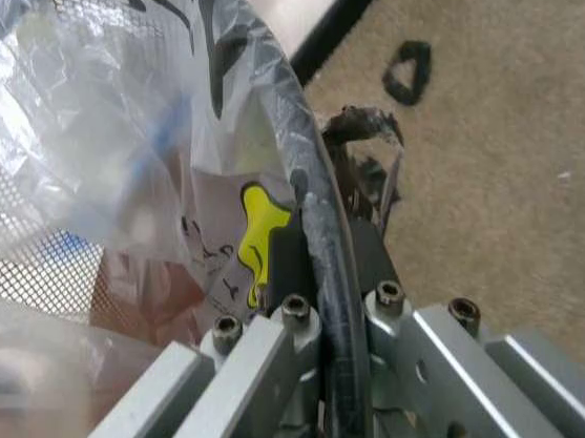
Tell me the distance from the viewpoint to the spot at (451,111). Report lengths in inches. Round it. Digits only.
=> 16
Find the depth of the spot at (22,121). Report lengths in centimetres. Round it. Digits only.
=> 16
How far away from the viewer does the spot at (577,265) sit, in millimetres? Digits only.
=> 319
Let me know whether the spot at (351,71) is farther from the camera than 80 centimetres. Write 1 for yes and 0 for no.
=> 0
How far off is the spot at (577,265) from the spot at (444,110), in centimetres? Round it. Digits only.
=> 18
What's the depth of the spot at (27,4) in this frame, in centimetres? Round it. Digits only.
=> 13
